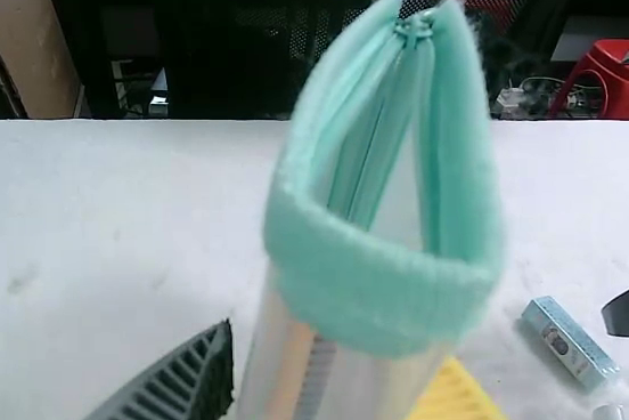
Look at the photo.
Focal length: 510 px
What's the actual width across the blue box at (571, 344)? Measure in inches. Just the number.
0.8
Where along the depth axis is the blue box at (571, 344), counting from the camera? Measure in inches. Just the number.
11.5
